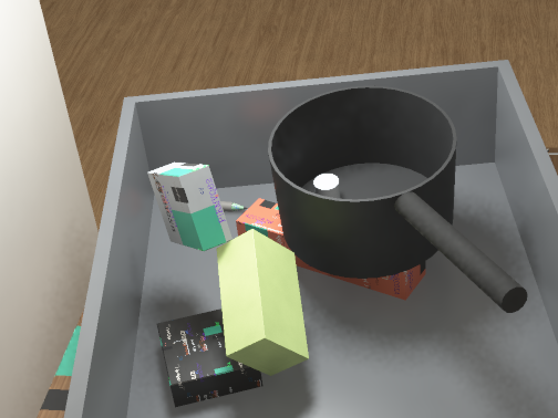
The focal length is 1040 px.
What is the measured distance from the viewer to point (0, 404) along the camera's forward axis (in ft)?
3.443

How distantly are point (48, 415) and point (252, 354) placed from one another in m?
0.194

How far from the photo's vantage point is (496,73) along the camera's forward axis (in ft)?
3.508

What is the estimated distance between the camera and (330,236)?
91.5 cm

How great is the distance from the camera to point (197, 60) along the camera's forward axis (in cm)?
271.8

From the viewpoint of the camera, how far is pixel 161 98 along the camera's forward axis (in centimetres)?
107.9

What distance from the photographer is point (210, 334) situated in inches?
35.86

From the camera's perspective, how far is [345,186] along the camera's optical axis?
1035 mm

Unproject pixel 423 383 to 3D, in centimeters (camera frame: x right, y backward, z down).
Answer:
(12.3, -87.6, 14.8)

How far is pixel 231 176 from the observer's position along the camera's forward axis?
113.5cm

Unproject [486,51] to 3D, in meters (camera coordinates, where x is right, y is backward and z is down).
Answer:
(0.518, -2.605, -0.393)

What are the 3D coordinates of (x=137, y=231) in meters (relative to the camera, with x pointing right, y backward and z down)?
(-0.139, -1.019, 0.022)

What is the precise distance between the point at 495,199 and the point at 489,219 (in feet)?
0.115

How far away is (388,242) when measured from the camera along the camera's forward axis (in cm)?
91.2
